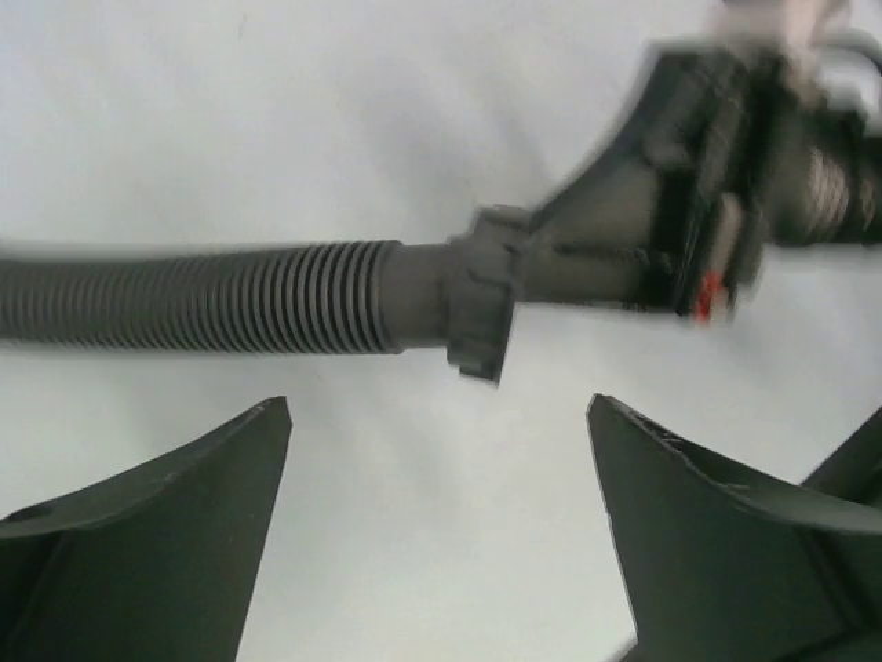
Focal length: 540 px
end effector to the black ribbed hose at pixel (363, 297) axial: 0.057 meters
end effector lateral offset to the black ribbed hose at pixel (363, 297): 0.027 meters to the left
